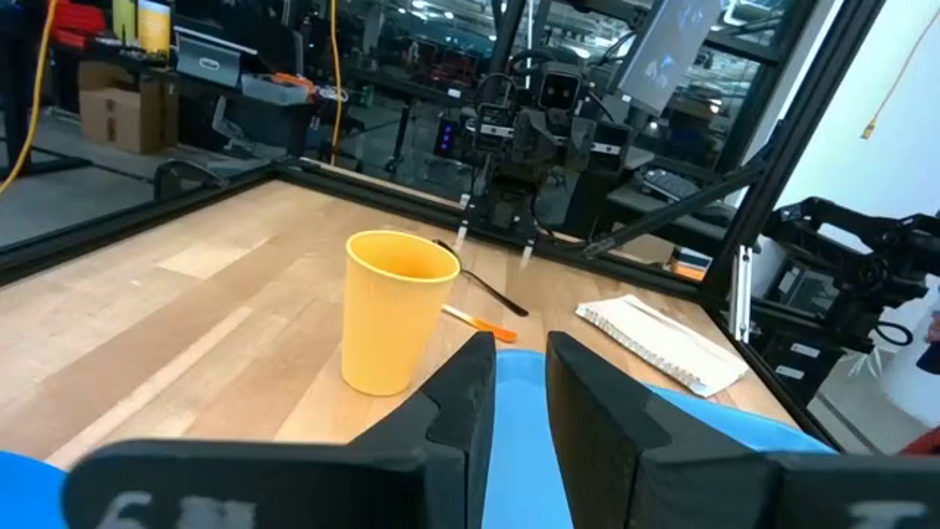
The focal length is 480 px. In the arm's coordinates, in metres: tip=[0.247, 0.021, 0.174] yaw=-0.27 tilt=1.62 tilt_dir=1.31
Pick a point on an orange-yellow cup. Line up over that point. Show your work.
Orange-yellow cup: pixel (409, 291)
Going straight down, the gripper lands: below the picture
Gap right in the picture ≈ -0.035 m
Gap up in the picture ≈ 0.206 m
Picture right, in the arm's axes = (cos(yaw), sin(yaw)) = (cos(-0.27), sin(-0.27)) = (0.964, -0.267)
Picture up, in the arm's axes = (-sin(yaw), cos(yaw)) = (0.267, 0.964)
Move = gap right × picture right + gap up × picture up = -0.035 × (0.964, -0.267) + 0.206 × (0.267, 0.964) = (0.021, 0.208) m
Target = tip + move = (0.247, 0.021) + (0.021, 0.208) = (0.268, 0.229) m
Distance to move = √(0.021² + 0.208²) = 0.209 m
Lined up before the move (within 0.02 m)? 0.209 ≥ 0.02, so no
